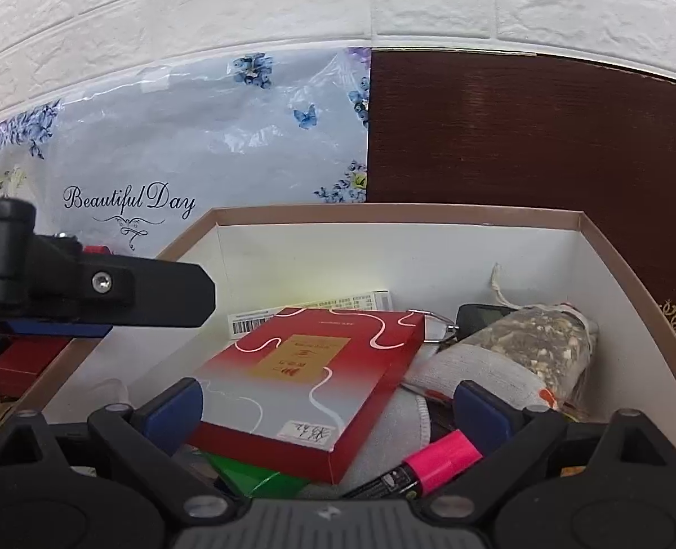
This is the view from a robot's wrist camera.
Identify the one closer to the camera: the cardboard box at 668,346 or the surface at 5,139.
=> the cardboard box at 668,346
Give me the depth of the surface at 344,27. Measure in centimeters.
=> approximately 30.2 centimeters
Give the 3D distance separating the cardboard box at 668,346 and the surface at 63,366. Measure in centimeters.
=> approximately 29.8 centimeters
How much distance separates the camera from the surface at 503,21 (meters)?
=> approximately 0.278 meters
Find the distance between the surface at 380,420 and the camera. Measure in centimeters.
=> approximately 19.2 centimeters
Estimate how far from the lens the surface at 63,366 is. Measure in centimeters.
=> approximately 17.5 centimeters
